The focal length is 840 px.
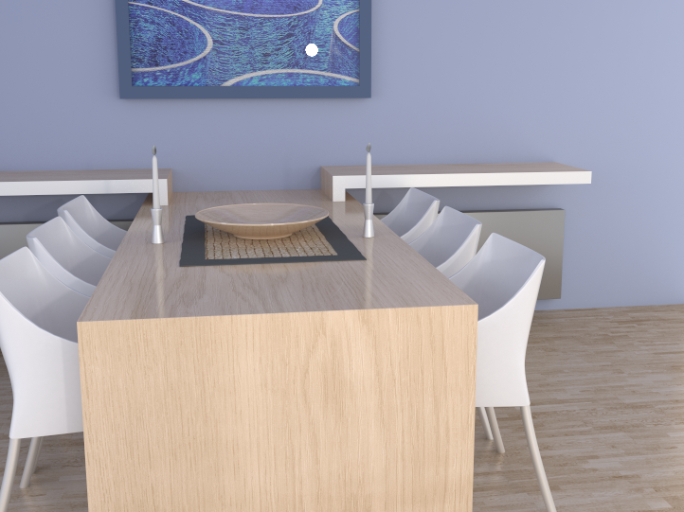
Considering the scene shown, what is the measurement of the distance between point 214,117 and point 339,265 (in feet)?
6.25

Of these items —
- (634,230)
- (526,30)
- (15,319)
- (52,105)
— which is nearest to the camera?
(15,319)

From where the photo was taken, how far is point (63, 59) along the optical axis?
4104 millimetres

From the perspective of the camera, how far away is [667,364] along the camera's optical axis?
3.85 meters

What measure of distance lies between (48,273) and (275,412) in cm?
91

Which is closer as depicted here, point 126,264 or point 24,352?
point 24,352

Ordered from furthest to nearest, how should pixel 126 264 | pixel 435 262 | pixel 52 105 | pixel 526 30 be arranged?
pixel 526 30, pixel 52 105, pixel 435 262, pixel 126 264

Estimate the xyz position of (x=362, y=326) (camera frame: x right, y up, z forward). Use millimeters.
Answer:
(52, -178, 2144)

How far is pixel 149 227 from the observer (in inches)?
130

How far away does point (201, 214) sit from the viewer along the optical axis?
3142mm

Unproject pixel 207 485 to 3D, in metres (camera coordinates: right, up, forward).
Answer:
(-0.35, -0.59, 2.17)

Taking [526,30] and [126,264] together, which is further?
[526,30]

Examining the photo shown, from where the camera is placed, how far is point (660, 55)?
14.9 feet

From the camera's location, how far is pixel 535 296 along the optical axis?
94.3 inches

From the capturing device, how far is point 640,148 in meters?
4.64

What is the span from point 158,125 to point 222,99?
13.5 inches

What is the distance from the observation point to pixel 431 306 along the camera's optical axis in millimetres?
2164

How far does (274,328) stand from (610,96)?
3.13 m

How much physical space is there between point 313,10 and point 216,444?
104 inches

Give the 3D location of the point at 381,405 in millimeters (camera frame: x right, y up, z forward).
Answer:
(103, -389, 2197)

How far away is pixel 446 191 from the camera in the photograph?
14.9ft

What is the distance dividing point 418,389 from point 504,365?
33 cm

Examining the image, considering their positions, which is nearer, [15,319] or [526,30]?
[15,319]
